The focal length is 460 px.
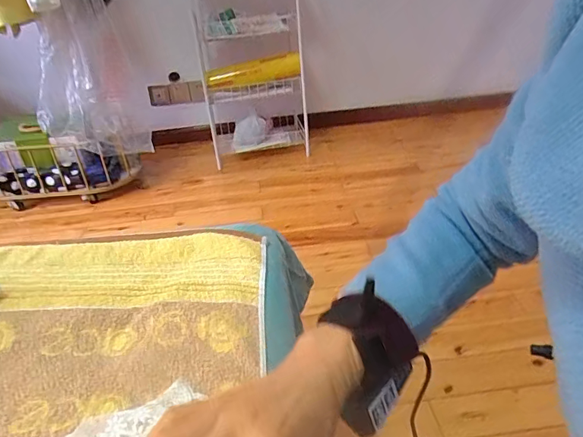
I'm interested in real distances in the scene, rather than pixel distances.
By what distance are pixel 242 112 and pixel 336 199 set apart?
1.722ft

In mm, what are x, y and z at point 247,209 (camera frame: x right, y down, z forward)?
(-156, -31, 1642)

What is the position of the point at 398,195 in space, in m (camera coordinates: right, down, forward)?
(0.384, -0.085, 1.654)

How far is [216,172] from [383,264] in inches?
58.82

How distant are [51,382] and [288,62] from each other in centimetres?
145.5

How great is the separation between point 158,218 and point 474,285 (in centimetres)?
131.9

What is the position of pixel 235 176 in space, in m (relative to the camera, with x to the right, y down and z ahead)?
(-0.217, -0.164, 1.775)

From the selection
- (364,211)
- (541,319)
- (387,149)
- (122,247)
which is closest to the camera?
(122,247)

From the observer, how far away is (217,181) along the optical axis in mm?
1748

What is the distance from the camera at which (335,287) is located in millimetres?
1222

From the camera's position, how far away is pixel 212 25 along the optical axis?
1.681 m

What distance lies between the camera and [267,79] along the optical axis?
5.563ft

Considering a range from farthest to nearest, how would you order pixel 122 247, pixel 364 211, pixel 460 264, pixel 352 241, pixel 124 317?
pixel 364 211 > pixel 352 241 > pixel 122 247 > pixel 124 317 > pixel 460 264

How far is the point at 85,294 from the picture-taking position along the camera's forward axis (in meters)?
0.522

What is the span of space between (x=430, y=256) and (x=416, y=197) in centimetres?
131.2

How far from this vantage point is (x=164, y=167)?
1825mm

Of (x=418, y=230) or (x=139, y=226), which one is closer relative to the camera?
(x=418, y=230)

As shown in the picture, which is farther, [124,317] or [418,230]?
[124,317]

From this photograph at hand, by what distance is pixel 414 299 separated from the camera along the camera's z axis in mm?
351

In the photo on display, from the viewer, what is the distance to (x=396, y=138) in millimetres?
1870

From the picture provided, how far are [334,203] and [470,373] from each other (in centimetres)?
76.4

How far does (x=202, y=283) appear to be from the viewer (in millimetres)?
532
